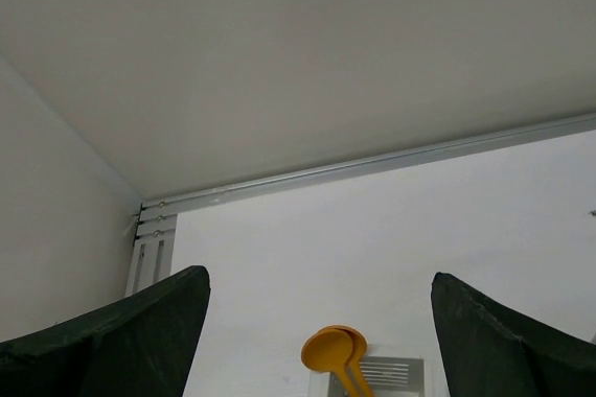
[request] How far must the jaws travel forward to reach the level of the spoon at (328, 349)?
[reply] 5 centimeters
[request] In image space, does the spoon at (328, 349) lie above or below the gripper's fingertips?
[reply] below
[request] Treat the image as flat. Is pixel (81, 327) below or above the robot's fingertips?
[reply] below
